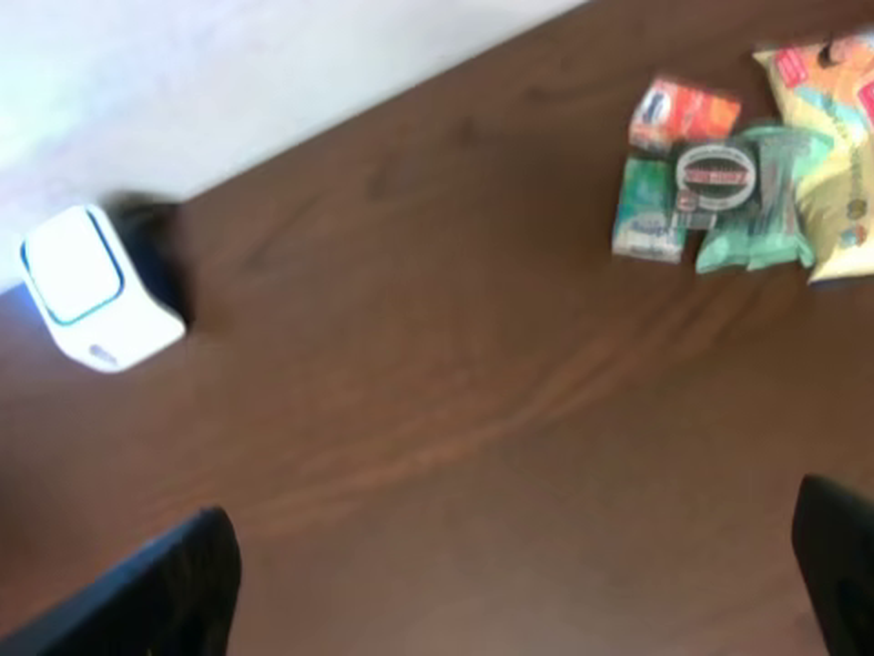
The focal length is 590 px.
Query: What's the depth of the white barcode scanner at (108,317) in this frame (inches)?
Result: Roughly 18.8 in from the viewpoint.
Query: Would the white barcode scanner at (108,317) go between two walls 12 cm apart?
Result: yes
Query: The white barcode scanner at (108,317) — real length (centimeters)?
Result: Roughly 13.5 cm.
